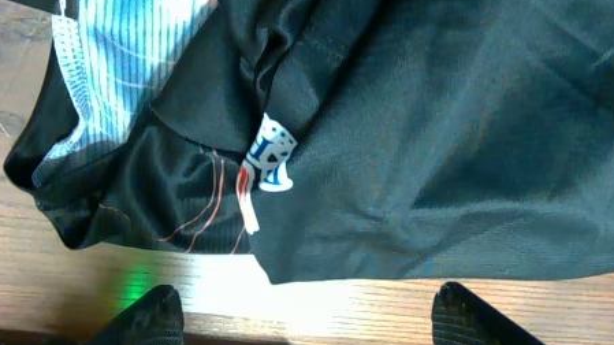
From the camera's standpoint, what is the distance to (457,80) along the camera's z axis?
0.140 metres

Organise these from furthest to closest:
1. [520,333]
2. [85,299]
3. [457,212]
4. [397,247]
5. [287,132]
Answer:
[85,299] > [397,247] > [457,212] > [287,132] > [520,333]

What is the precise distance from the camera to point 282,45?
135 mm

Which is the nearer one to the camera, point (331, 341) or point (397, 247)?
point (397, 247)

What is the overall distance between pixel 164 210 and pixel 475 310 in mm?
130

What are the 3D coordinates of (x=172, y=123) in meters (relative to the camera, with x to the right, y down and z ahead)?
(-0.045, -0.016, 0.149)

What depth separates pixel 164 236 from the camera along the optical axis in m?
0.182

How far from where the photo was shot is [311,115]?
146 millimetres

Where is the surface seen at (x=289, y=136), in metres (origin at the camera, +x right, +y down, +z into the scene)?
(-0.006, -0.012, 0.150)

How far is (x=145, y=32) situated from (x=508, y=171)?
13.6 cm

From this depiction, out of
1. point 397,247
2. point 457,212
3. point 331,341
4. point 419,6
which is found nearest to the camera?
point 419,6

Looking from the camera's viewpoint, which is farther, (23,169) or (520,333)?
(23,169)

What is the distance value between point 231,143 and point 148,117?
0.030 m

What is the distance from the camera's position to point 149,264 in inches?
8.35

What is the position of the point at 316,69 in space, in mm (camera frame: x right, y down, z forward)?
(3, -33, 139)

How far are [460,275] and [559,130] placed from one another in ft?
0.288

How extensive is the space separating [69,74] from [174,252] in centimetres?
9.6

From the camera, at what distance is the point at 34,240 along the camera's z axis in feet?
0.639

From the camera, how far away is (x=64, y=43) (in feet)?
0.435

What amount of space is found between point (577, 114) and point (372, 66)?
8.5 cm

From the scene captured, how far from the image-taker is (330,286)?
9.32 inches

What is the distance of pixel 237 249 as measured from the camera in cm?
19.7

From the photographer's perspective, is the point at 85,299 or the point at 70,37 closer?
the point at 70,37
